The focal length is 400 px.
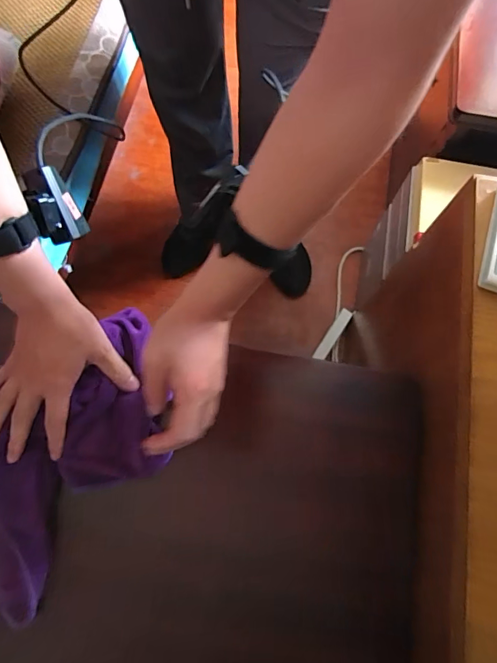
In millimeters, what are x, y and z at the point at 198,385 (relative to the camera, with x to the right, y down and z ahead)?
(-43, 44, 353)

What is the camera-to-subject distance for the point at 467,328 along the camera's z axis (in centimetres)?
38.2

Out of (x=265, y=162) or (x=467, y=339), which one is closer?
(x=265, y=162)

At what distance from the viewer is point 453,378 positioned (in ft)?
1.293

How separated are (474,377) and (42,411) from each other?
16.52 inches

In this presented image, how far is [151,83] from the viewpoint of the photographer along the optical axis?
2.184 feet

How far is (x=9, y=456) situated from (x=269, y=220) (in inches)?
14.02

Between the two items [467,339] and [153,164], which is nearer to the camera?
[467,339]

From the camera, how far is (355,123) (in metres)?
0.244

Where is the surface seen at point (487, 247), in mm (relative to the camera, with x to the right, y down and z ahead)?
(238, -85, 383)

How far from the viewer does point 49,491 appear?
1.423 feet

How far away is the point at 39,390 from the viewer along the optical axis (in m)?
0.413

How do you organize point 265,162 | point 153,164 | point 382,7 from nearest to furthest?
point 382,7 → point 265,162 → point 153,164

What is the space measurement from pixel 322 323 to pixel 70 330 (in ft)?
2.195

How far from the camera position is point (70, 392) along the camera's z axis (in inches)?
16.49

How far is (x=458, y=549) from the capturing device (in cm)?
34.2

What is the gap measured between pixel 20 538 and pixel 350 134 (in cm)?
46.3

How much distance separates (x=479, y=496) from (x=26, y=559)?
16.30 inches

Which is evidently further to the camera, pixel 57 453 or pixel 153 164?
pixel 153 164

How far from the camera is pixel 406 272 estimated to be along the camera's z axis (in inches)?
24.57

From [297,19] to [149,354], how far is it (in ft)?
1.323

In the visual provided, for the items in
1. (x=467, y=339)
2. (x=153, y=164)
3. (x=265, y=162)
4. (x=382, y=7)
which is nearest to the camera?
(x=382, y=7)

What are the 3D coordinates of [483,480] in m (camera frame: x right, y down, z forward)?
(0.195, 0.121, 0.338)
